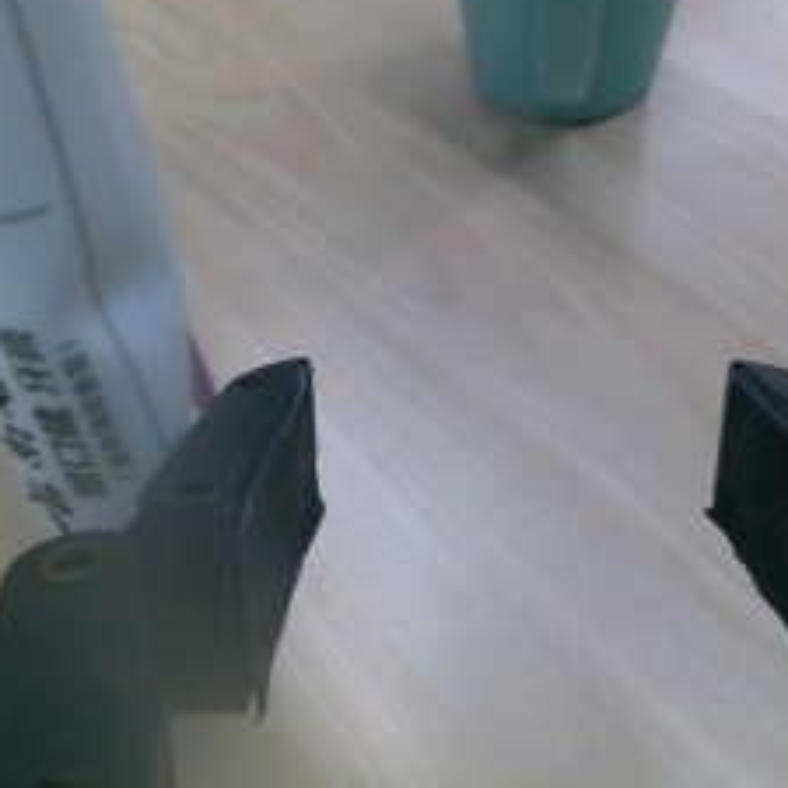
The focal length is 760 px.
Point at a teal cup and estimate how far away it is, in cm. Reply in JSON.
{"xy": [569, 8], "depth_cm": 19.5}
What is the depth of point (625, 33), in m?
0.237
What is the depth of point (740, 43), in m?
0.289
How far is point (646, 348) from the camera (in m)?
0.206
